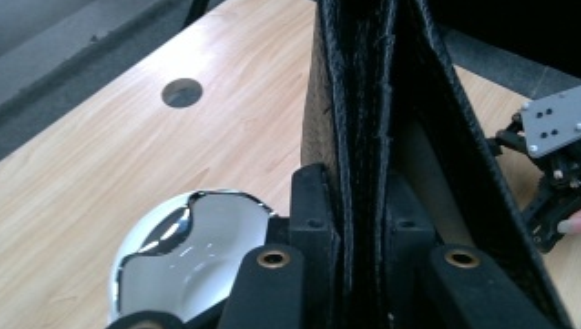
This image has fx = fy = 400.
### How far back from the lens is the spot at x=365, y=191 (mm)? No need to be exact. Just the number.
86

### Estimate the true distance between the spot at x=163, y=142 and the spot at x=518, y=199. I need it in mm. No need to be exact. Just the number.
387

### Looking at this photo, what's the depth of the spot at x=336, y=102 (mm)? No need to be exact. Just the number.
89

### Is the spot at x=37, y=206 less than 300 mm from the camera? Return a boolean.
false

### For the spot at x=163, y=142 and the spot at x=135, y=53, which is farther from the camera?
spot at x=135, y=53

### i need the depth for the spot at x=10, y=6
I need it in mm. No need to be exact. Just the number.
1575

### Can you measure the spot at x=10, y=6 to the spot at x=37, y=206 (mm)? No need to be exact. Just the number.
1578

